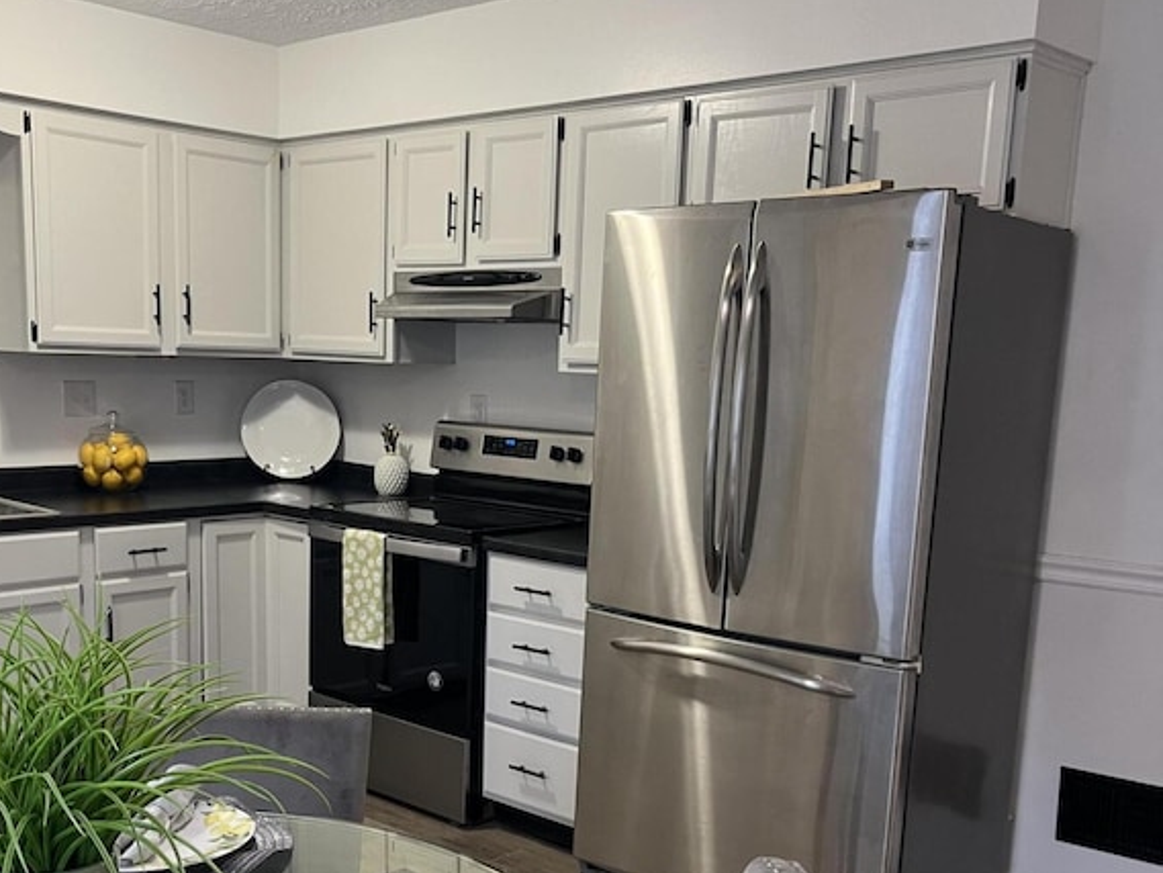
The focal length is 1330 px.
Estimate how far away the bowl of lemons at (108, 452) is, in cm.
464.1
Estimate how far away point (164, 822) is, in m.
1.896
